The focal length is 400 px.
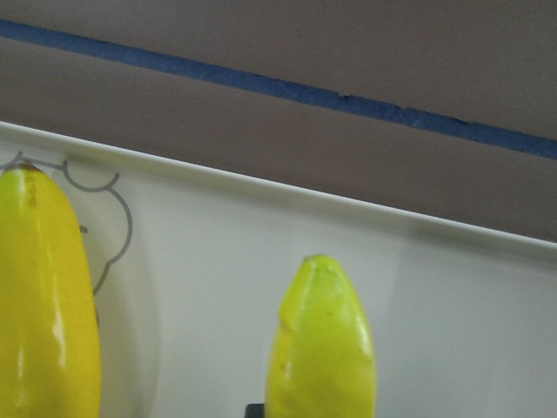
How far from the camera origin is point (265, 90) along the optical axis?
21.7 cm

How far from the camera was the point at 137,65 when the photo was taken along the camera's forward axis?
0.22 m

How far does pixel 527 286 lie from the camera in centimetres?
20.0

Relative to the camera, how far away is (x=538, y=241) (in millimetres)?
195

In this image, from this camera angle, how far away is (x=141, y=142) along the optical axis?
0.22 meters

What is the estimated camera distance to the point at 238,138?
21.5 centimetres

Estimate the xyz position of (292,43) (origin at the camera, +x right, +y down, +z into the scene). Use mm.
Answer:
(8, -91, 219)

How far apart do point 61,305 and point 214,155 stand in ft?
0.33

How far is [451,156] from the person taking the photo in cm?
21.0

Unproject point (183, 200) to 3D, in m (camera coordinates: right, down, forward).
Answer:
(-0.050, -0.006, 0.211)

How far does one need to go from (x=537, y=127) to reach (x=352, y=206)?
4.19 inches

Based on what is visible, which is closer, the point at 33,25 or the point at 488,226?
the point at 488,226

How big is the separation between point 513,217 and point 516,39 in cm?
9.5

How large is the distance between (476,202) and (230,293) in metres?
0.13

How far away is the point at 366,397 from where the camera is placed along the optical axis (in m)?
0.13

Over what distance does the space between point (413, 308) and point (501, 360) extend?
48 mm

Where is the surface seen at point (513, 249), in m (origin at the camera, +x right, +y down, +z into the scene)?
(0.115, 0.019, 0.199)

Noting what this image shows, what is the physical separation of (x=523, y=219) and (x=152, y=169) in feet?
0.63

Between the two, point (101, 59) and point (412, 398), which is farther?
point (101, 59)

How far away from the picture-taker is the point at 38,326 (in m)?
0.17
